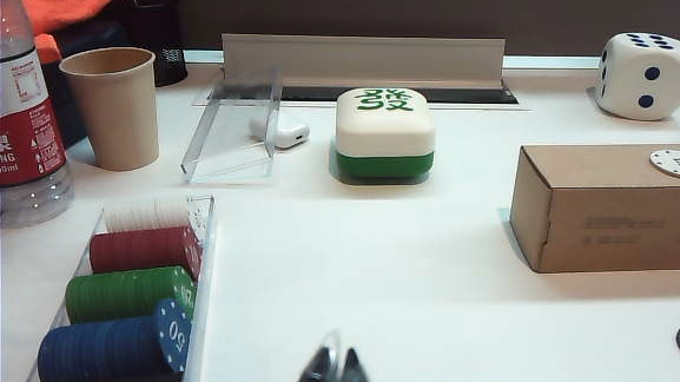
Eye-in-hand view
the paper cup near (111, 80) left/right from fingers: 217 mm left
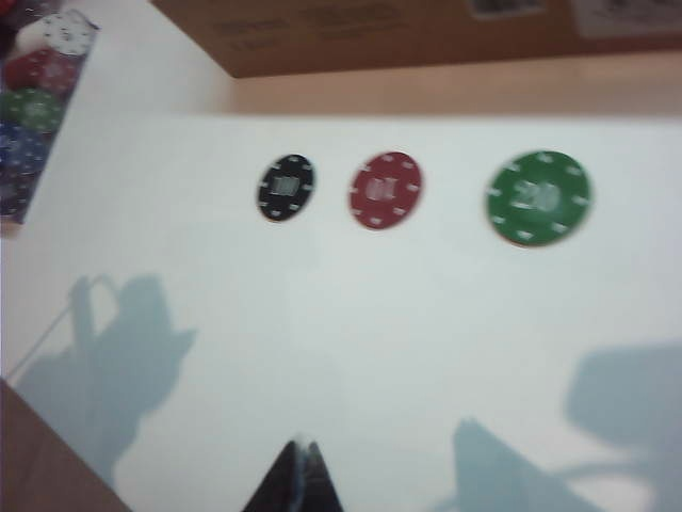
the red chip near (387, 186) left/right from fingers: 25 mm right
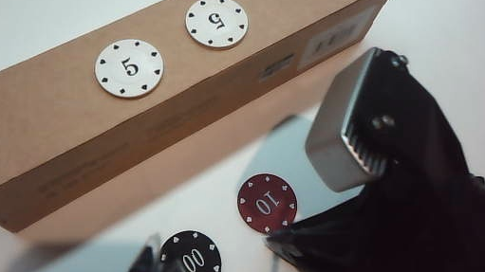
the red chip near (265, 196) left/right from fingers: 51 mm right
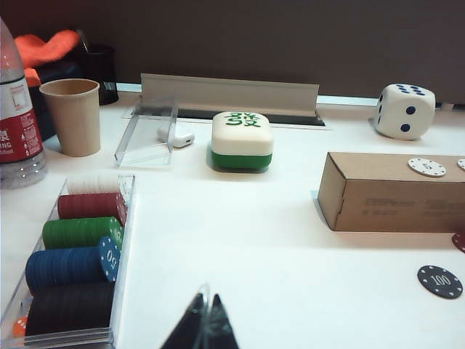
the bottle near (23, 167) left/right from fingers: 245 mm left
